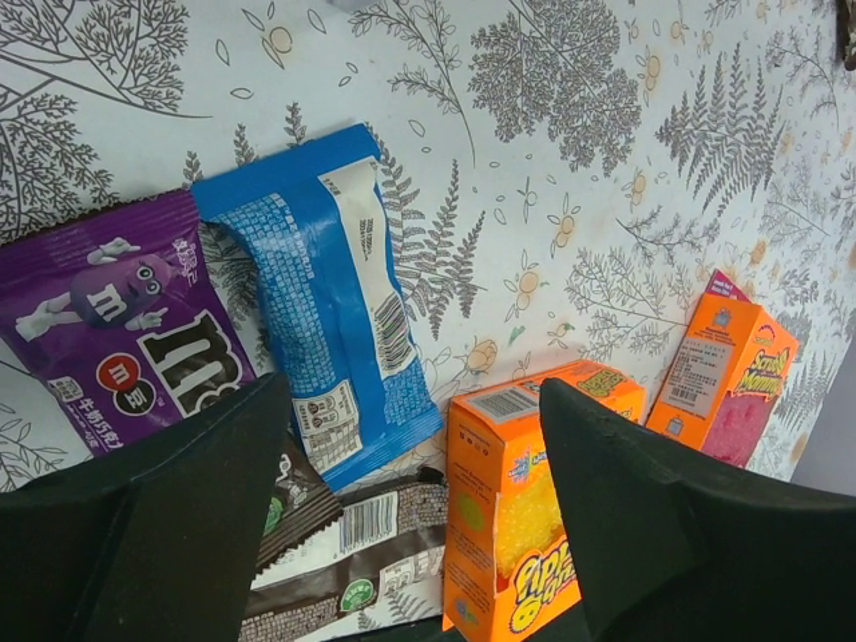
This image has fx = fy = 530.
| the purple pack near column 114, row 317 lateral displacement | Left by 8.4 cm. |
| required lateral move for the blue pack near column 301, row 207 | Left. |
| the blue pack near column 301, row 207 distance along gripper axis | 5.1 cm. |
